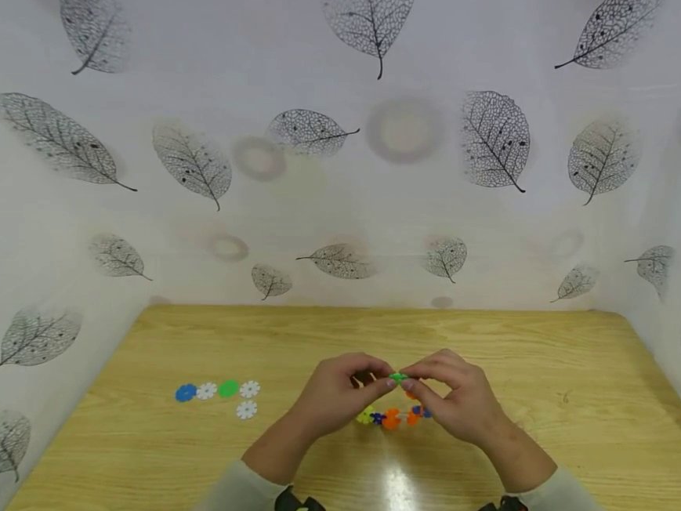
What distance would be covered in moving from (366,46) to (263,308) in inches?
22.10

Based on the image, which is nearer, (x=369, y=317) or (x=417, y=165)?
(x=417, y=165)

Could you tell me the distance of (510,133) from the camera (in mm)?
469

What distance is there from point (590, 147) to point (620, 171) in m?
0.060

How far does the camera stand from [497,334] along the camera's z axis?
687mm

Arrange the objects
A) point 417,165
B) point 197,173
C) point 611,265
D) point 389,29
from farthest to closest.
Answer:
point 611,265 > point 197,173 > point 417,165 > point 389,29

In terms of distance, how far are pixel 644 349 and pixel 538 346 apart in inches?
7.79

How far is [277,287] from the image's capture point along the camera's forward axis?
2.443ft

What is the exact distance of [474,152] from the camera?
18.86 inches

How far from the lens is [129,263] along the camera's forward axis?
72.4 cm

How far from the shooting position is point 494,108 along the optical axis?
1.464ft

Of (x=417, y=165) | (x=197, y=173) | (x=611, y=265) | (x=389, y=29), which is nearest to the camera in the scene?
(x=389, y=29)

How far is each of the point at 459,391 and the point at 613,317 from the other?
0.506 m

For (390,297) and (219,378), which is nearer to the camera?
(219,378)

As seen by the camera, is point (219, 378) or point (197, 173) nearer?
point (197, 173)

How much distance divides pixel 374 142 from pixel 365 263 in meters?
0.260

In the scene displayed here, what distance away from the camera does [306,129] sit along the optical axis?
0.489 meters

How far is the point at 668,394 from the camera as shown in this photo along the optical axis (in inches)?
22.62

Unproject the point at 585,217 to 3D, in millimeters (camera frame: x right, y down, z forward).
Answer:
(400, -69, 568)

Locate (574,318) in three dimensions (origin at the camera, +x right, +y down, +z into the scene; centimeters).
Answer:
(47.4, 14.2, 70.9)

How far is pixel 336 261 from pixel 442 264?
7.52 inches

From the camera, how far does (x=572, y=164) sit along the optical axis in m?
0.511

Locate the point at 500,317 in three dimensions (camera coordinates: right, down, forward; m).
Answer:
(0.321, 0.139, 0.717)
